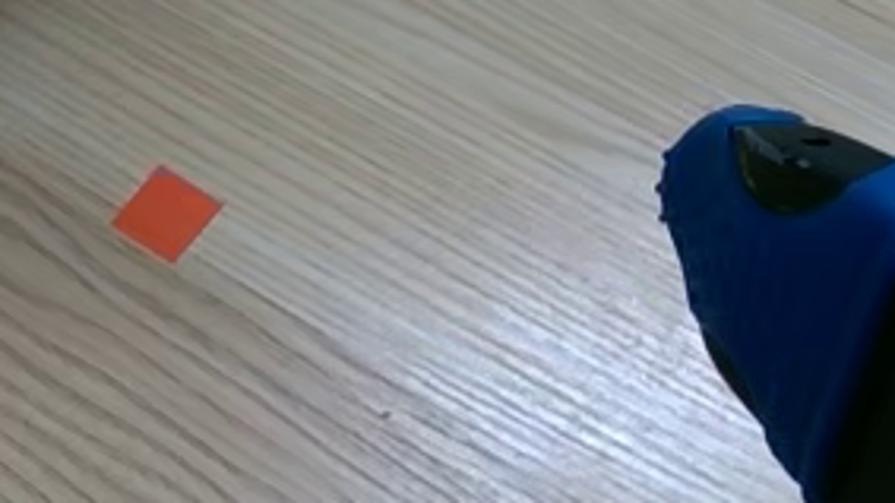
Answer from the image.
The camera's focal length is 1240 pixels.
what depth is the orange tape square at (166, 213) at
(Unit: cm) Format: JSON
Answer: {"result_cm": 30.1}
